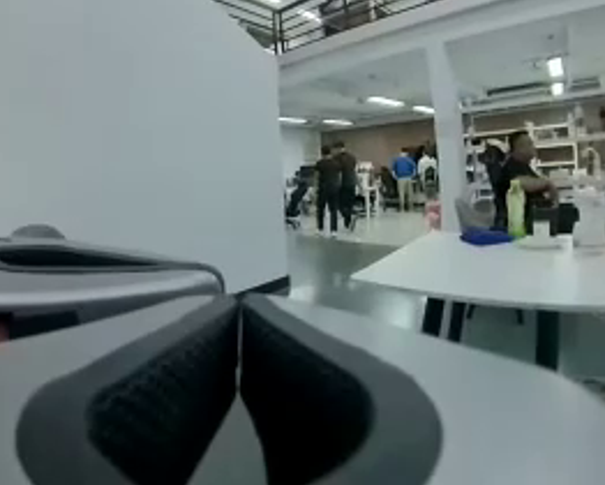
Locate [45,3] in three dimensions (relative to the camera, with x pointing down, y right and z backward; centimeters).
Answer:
(-113.7, -130.6, -116.4)

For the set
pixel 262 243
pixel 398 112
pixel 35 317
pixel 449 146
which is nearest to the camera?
pixel 35 317

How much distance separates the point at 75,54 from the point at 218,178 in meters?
1.24

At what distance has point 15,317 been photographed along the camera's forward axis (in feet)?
0.28

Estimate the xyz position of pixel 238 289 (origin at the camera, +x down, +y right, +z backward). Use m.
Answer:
(0.360, -0.462, -2.643)

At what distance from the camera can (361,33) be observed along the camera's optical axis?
366.4cm

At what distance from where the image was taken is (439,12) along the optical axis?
3090 mm

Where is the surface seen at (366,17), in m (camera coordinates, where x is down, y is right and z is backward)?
(-2.872, 0.950, -3.943)

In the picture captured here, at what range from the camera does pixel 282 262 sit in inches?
119.17

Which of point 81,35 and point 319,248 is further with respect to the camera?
point 319,248

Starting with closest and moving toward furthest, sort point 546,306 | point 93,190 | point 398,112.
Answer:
point 546,306
point 93,190
point 398,112

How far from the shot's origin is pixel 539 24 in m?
2.84

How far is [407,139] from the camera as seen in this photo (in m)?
6.44

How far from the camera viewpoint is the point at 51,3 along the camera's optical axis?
3.913 ft

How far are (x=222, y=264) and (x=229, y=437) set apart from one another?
1.31 meters

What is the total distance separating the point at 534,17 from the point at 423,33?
1.18m

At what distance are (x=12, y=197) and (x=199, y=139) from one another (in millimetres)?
1202

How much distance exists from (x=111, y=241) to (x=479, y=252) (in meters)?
1.73

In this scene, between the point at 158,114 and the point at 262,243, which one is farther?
the point at 262,243

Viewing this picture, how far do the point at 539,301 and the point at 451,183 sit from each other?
312.9 cm

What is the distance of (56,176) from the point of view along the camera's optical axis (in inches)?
57.00

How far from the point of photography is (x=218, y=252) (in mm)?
2424

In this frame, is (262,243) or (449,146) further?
(449,146)
